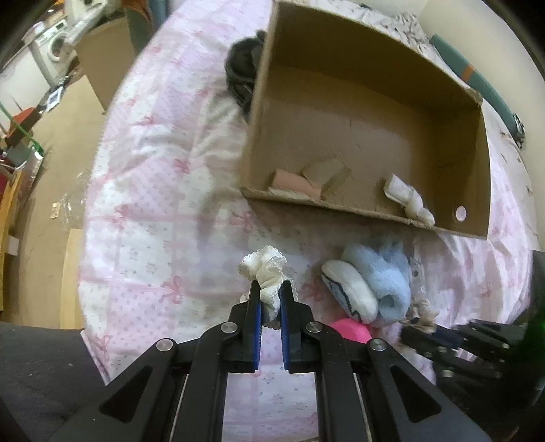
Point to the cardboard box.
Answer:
(340, 203)

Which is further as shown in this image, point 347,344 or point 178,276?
point 178,276

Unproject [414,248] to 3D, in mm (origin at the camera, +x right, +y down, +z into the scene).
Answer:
(147, 18, 178)

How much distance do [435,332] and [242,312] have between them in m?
0.167

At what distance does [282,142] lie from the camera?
0.687ft

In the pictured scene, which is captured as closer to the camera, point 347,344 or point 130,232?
point 347,344

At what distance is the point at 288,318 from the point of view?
0.271 feet

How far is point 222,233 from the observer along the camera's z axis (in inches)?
7.03

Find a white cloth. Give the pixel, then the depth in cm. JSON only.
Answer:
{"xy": [408, 201], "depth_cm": 21.3}

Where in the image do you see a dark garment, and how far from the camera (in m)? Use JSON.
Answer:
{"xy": [242, 71], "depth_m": 0.217}

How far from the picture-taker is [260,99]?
0.111m

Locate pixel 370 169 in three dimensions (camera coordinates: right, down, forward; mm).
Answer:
(118, -74, 220)

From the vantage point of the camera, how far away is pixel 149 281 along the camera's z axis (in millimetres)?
160

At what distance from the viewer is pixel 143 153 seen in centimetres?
18.9

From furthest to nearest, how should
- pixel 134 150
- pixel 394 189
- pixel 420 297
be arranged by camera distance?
pixel 394 189 → pixel 134 150 → pixel 420 297

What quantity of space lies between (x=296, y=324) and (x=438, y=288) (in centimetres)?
23.9

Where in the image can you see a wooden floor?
(57, 164)

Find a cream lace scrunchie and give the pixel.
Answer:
(266, 272)

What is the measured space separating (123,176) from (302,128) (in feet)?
0.683

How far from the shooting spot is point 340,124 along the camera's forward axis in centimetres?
21.4

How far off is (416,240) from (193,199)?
0.792 ft

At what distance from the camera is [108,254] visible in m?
0.158
